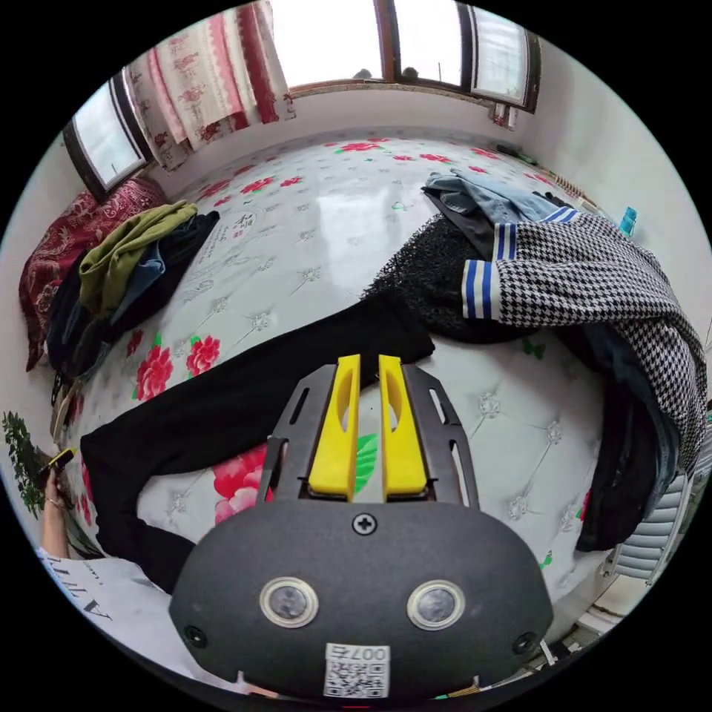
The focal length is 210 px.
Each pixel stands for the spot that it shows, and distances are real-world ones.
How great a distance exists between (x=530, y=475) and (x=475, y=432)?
11.4 cm

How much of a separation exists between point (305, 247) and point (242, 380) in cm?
30.6

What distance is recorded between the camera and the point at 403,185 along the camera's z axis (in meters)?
0.50

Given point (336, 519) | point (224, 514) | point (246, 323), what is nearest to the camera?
point (336, 519)

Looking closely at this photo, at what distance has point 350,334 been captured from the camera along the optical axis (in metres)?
0.30

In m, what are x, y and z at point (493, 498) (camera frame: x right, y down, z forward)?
(0.177, 0.174, 0.205)

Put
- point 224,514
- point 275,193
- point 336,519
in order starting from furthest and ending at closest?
point 275,193
point 224,514
point 336,519

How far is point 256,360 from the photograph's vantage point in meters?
0.31

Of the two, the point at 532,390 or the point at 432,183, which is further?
the point at 432,183

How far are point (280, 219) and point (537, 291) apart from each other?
608 millimetres

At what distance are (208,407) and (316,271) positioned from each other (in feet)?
1.00

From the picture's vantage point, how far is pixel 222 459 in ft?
0.84

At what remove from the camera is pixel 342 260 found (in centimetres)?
37.6

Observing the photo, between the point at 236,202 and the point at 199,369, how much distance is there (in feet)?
2.40

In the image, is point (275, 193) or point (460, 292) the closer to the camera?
point (460, 292)

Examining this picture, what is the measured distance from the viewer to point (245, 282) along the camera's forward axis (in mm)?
387

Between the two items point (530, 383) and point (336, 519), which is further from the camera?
point (530, 383)

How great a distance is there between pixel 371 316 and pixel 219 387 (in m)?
0.27

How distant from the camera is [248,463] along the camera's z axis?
25.3 cm

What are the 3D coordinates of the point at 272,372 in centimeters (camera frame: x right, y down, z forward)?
(-12.7, 1.2, 29.6)

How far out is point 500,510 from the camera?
19.7 centimetres

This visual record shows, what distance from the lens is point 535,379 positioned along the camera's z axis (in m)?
0.26

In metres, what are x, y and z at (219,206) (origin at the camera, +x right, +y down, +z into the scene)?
(-0.591, -0.671, 0.616)
